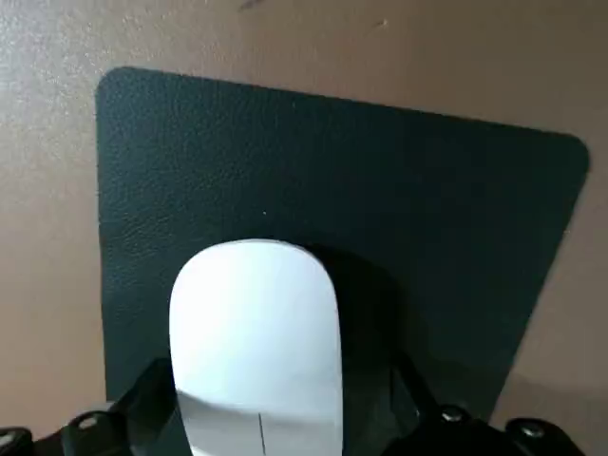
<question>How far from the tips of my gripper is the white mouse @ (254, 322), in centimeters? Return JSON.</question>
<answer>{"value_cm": 5.0}</answer>
